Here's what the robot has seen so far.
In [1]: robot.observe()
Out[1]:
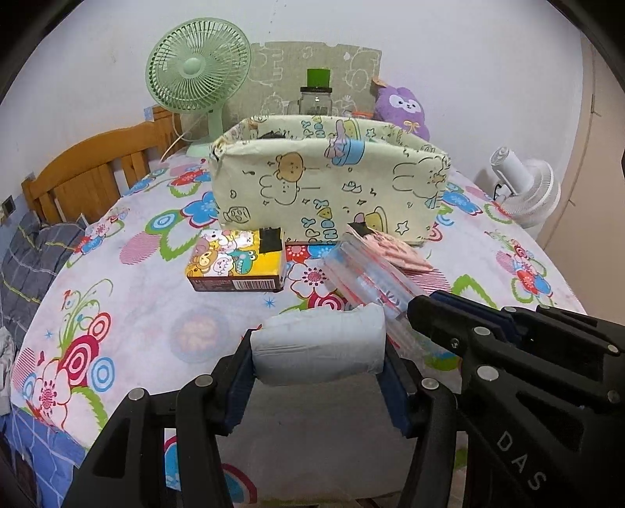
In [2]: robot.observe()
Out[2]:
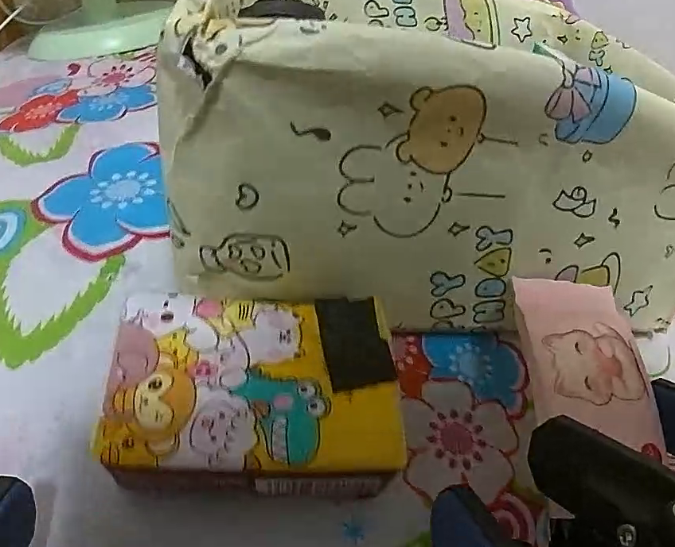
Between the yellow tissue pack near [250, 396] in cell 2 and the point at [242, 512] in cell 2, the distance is 3.1 cm.
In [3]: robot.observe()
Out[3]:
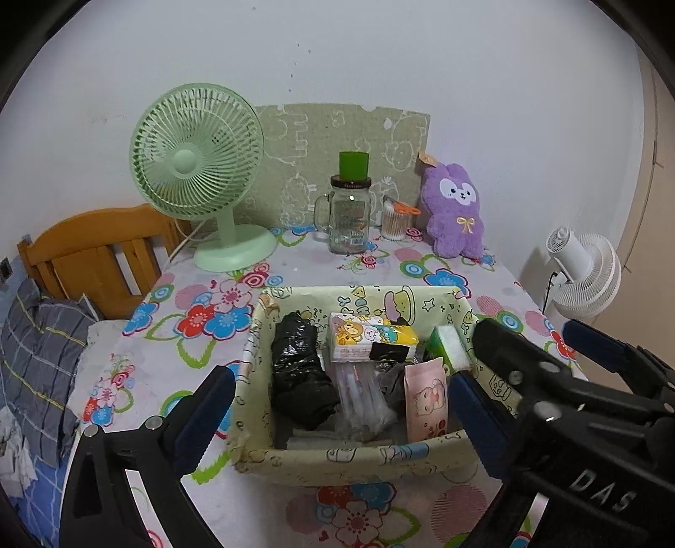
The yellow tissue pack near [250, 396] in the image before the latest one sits 11.1 cm from the camera.
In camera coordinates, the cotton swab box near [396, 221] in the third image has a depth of 51.2 cm.
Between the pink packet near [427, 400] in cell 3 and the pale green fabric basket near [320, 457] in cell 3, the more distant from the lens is the pink packet.
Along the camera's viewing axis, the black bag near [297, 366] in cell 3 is 20.6 cm out.
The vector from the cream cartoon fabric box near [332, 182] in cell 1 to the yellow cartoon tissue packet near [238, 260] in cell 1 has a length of 9.0 cm.
